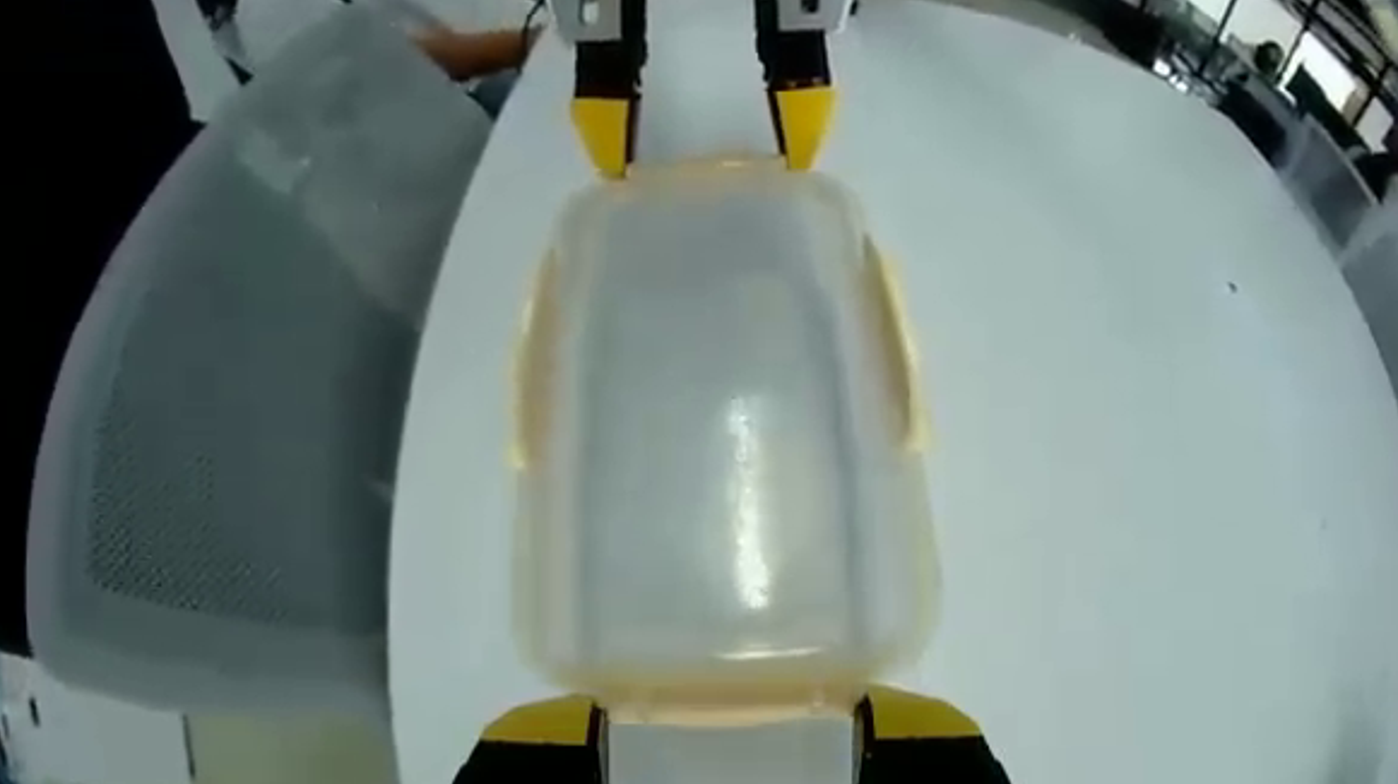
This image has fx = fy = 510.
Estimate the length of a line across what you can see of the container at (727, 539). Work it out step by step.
Actual span ≈ 16.2 cm
Edges: (513, 445), (920, 439)
Span in pixels = √((920 − 513)² + (445 − 439)²) = 407 px
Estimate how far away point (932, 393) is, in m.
0.217
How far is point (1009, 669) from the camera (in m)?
0.172
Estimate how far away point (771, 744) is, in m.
0.168
